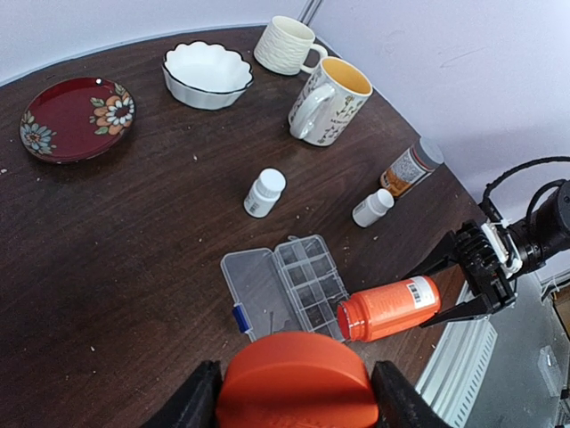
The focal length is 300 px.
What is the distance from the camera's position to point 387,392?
7.4 cm

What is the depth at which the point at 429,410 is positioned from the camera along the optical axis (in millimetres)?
61

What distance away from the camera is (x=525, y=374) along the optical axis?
44.1 centimetres

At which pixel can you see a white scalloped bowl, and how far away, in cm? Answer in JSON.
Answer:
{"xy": [207, 74], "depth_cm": 43.6}

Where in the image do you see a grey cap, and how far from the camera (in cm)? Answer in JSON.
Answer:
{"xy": [429, 152], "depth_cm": 40.9}

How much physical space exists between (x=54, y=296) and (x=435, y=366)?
18.73 inches

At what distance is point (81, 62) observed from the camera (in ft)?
1.154

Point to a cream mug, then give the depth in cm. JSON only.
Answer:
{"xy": [287, 45], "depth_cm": 47.5}

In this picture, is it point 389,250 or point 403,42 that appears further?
point 403,42

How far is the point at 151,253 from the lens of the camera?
285mm

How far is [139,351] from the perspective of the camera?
0.236 m

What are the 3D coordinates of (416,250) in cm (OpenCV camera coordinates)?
(19.8, 4.3, 45.6)

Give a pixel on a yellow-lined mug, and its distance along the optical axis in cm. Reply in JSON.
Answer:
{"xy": [329, 101], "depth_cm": 38.3}

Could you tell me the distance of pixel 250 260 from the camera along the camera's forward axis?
0.329 meters

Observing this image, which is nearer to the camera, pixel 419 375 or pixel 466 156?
pixel 419 375

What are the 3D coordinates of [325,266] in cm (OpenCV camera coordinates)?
(3.8, 5.1, 35.2)

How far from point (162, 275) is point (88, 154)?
0.164 metres

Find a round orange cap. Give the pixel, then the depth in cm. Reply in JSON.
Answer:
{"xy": [294, 379], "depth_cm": 7.4}

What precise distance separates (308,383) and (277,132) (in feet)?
1.367

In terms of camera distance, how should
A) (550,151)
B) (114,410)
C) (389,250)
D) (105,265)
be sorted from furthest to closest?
(550,151), (389,250), (105,265), (114,410)

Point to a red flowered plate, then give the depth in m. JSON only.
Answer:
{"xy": [78, 119], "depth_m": 0.304}

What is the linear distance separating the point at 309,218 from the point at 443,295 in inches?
10.10

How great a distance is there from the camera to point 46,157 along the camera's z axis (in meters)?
0.258
